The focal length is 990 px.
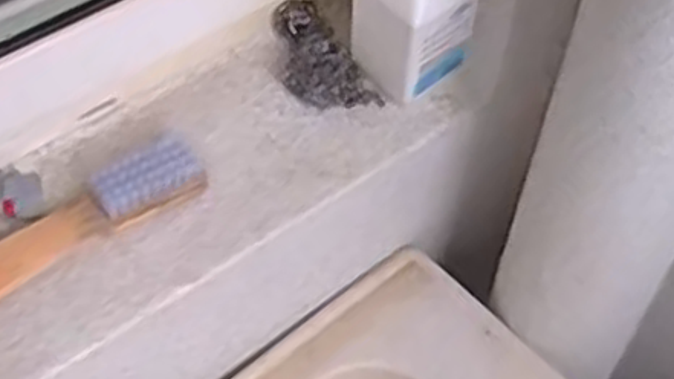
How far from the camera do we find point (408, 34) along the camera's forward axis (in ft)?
2.048

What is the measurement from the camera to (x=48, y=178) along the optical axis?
648mm

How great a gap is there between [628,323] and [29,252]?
1.433ft

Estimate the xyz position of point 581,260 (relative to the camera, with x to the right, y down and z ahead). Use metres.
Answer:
(0.158, 0.045, 0.645)

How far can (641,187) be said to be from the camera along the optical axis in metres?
0.568

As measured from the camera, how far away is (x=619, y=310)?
0.722 metres

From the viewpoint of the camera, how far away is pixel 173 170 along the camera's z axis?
0.623m

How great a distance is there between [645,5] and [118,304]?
34.6cm

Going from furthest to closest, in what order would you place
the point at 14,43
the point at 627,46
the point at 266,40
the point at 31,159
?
the point at 266,40, the point at 31,159, the point at 14,43, the point at 627,46

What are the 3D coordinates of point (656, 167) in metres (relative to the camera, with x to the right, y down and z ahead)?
(0.177, -0.013, 0.555)

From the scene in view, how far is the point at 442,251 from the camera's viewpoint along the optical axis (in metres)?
0.838

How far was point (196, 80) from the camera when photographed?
0.705 meters

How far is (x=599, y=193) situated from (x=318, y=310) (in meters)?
0.259

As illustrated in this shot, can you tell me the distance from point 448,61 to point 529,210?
0.378 ft

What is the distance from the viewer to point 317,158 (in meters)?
0.675

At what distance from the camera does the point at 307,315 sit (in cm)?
75.6

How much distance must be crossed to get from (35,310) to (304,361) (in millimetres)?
217

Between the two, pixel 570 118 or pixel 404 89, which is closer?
pixel 570 118

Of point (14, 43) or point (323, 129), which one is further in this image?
point (323, 129)

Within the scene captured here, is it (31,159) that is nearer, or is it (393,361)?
(31,159)

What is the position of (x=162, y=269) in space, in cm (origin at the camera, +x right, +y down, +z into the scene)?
(-10.9, 5.0, 61.7)

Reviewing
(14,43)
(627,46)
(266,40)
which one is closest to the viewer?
(627,46)

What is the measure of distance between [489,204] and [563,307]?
152mm
